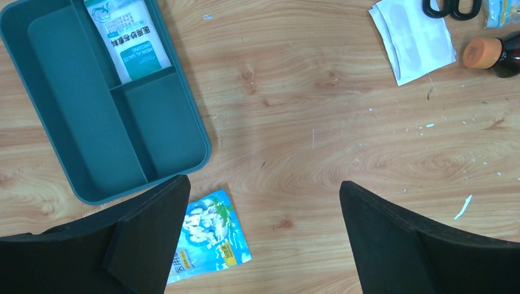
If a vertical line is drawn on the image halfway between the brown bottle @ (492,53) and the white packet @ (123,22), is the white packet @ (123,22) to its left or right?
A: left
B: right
A
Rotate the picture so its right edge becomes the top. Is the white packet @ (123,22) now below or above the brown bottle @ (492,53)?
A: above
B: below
B
